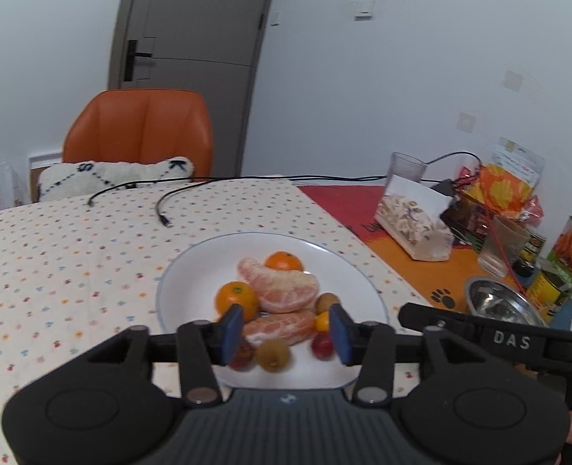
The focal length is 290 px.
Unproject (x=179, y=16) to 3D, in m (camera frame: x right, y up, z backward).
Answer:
(-0.588, 1.196, -1.193)

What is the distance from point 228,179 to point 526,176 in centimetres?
72.4

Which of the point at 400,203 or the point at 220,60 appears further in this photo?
the point at 220,60

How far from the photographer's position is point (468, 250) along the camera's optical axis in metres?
0.518

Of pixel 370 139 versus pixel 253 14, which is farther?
pixel 253 14

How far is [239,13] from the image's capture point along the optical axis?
1351 mm

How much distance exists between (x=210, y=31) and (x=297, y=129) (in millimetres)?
812

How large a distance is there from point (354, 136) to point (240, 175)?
1041 mm

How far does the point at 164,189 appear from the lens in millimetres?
491

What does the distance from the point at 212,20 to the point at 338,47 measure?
0.811 m

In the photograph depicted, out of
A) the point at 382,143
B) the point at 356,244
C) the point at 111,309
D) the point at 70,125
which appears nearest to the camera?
the point at 111,309

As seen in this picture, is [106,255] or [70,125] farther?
[70,125]

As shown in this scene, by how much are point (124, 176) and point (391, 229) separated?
2.182ft

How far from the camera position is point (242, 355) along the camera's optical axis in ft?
0.672

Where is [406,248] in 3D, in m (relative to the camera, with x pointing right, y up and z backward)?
(0.195, -0.026, -0.442)

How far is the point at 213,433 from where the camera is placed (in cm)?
4.5

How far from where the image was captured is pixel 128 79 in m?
1.246

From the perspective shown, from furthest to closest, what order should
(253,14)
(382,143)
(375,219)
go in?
1. (253,14)
2. (382,143)
3. (375,219)

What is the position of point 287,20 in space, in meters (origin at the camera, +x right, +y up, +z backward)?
(0.005, 1.167, -1.290)

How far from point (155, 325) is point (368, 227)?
0.391m

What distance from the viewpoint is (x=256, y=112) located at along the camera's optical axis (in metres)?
1.667

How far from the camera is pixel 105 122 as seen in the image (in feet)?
2.313

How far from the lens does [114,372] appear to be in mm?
59
